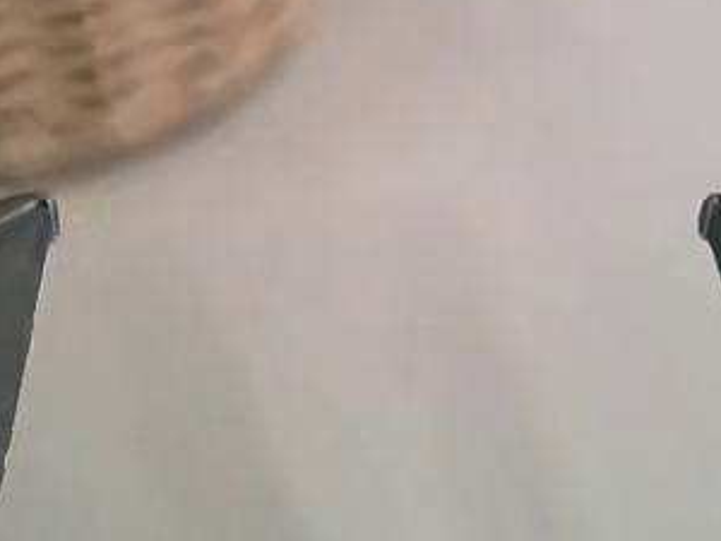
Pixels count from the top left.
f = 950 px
The depth of the spot at [428, 518] is 20.7 cm.
The spot at [147, 46] and the spot at [428, 518] are 13.3 cm apart.
The distance separating the spot at [304, 450] and the spot at [135, 87] is roughly 10.2 cm.
